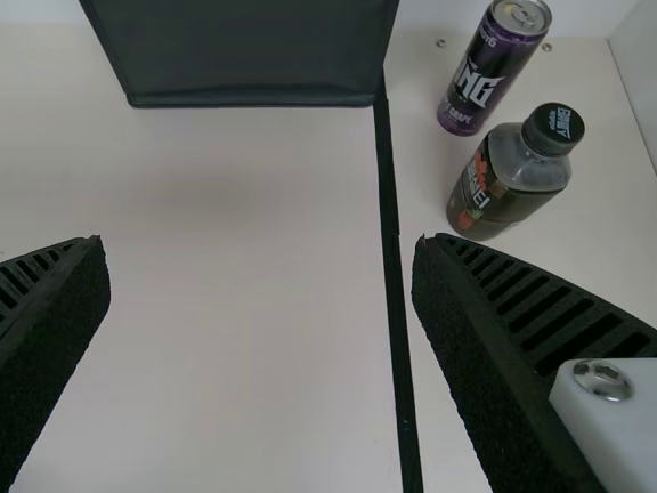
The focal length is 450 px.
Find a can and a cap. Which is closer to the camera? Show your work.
Can: at (516, 22), depth ≈ 39.3 cm
Cap: at (554, 128), depth ≈ 32.9 cm
Comparison: 32.9 < 39.3
Closer to the camera: cap
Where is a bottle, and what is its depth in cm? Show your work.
Location: (518, 168)
Edge pixels: (487, 134), (541, 205)
Apparent span = √((541 − 487)² + (205 − 134)²) = 89 px
True span ≈ 7.5 cm
Distance = focal length × true span ÷ apparent span = 450 × 7.5 ÷ 89 = 37.9 cm
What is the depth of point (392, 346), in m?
0.421
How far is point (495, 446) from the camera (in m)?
0.071
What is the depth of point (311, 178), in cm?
49.5
